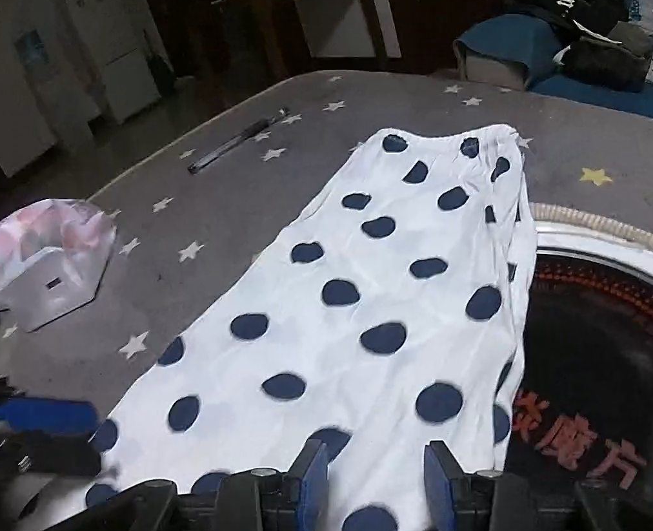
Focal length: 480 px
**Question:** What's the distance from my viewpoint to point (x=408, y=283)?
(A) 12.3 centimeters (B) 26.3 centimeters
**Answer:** (B) 26.3 centimeters

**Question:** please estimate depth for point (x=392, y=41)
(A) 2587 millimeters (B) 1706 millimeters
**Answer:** (A) 2587 millimeters

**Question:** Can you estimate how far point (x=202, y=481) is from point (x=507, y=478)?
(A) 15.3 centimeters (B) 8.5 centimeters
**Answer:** (A) 15.3 centimeters

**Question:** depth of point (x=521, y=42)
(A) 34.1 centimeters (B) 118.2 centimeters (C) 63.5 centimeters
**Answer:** (B) 118.2 centimeters

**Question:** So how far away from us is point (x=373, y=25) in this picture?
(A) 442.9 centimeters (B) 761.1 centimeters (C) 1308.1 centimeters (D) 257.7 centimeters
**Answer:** (D) 257.7 centimeters

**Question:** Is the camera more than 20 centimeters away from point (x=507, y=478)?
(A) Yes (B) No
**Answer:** (B) No

